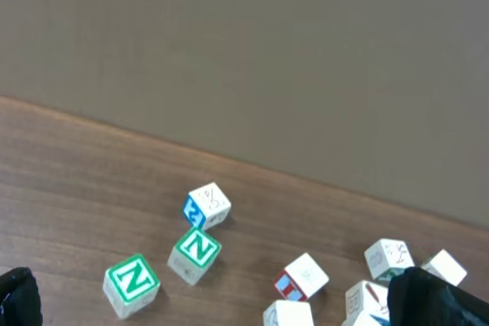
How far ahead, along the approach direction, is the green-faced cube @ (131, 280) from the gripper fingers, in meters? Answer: 0.131 m or so.
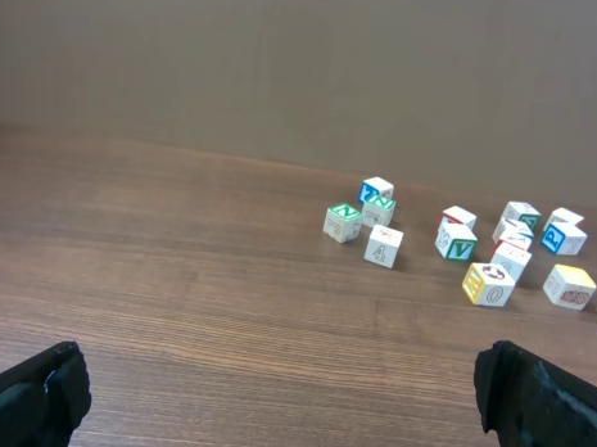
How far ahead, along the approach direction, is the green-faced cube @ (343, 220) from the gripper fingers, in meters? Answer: 0.326 m or so.
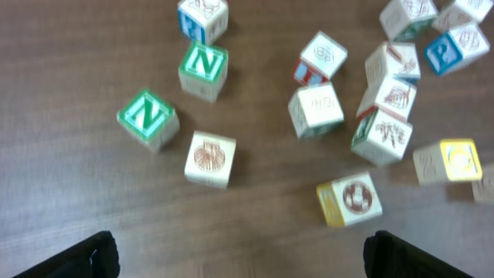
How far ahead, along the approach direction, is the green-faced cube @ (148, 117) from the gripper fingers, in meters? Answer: 0.106 m or so.
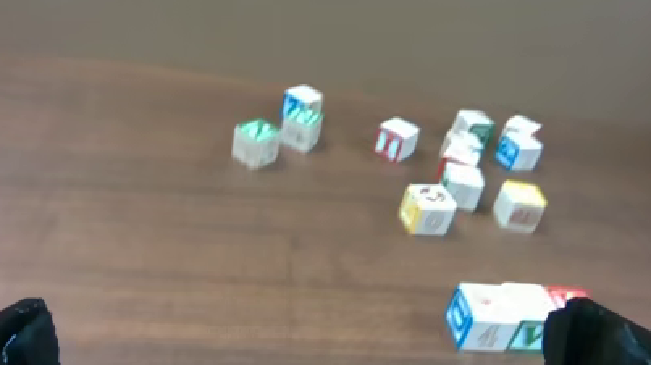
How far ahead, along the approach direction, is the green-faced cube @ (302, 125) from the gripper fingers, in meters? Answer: 0.375 m or so.
